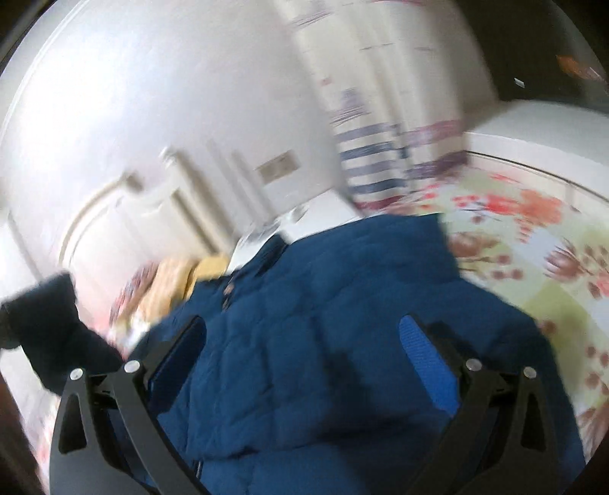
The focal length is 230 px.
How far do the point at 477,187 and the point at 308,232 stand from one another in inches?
22.15

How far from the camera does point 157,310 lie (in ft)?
2.450

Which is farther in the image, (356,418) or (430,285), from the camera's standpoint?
(430,285)

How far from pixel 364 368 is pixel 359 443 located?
0.048m

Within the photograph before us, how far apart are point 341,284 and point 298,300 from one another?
0.043 m

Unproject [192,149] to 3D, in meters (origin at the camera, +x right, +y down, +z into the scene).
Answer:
(-0.495, -0.451, 0.892)

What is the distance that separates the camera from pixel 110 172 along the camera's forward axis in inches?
34.02

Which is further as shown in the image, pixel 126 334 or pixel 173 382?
pixel 126 334

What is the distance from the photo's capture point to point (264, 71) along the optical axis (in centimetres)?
76.9

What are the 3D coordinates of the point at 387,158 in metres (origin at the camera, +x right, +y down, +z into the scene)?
(0.252, -0.282, 0.643)

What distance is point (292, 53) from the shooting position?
2.417ft

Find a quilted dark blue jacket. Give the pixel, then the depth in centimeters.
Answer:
(324,324), 17.5 centimeters

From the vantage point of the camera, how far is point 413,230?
21.3 centimetres

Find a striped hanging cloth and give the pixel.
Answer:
(373, 164)

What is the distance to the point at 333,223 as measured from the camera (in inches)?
29.31

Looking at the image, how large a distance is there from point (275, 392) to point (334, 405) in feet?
0.152

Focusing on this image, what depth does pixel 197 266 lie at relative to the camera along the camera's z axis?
104.8 centimetres

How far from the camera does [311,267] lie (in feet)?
0.812

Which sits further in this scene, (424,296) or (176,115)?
(176,115)

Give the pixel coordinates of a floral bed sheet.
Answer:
(533, 244)

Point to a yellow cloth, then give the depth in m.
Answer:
(206, 270), 0.950 m
